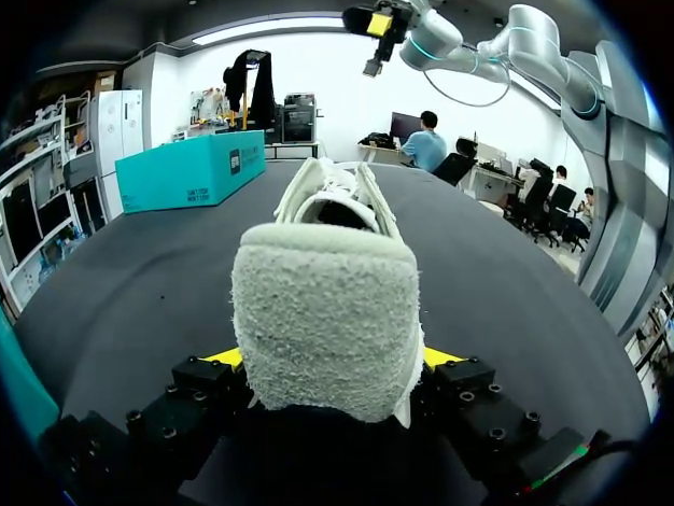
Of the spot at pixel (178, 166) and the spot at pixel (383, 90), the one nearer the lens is the spot at pixel (178, 166).
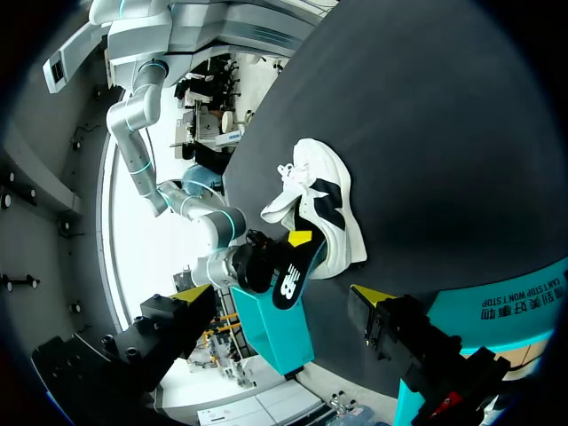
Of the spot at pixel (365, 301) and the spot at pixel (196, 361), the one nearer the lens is the spot at pixel (365, 301).
